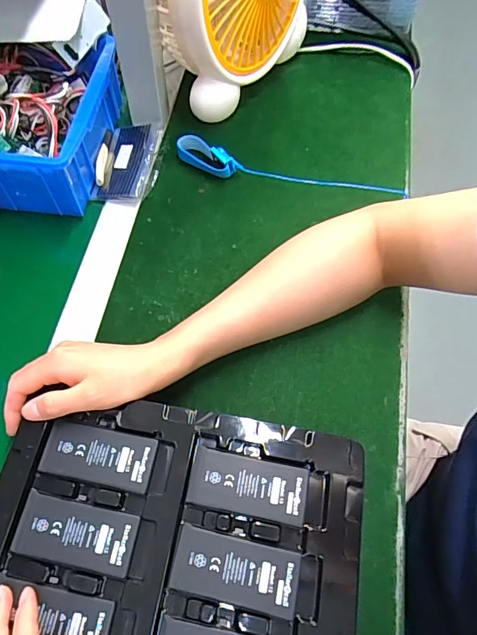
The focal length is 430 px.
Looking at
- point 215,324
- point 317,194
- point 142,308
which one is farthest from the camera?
point 317,194

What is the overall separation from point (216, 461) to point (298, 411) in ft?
0.326

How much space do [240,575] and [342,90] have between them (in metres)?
0.587

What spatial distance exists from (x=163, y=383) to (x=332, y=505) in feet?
0.528

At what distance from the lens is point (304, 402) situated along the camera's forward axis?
0.396 metres

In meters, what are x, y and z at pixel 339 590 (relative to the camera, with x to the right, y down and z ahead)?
(0.067, 0.189, 0.288)

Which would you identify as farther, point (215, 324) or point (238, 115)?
point (238, 115)

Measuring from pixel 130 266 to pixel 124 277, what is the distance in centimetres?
1.5

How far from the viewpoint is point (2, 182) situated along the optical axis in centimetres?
46.1

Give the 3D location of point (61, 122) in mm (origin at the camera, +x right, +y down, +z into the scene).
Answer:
(-219, -232, 533)

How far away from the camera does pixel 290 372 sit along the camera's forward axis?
0.409 meters

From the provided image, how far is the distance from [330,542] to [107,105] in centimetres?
53.6

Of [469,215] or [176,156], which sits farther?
[176,156]

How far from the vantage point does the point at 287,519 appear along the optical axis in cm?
31.1

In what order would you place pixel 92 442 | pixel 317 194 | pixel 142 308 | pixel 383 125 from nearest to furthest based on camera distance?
pixel 92 442, pixel 142 308, pixel 317 194, pixel 383 125

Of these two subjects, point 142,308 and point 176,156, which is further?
point 176,156

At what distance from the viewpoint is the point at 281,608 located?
0.930 feet

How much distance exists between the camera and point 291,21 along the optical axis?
581mm

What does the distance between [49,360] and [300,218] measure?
0.310 m

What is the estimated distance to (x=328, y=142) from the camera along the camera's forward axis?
56.3 cm

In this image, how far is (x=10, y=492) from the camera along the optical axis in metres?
0.305

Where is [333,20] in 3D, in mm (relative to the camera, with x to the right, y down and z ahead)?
(124, -403, 653)

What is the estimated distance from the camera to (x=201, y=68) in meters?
0.519
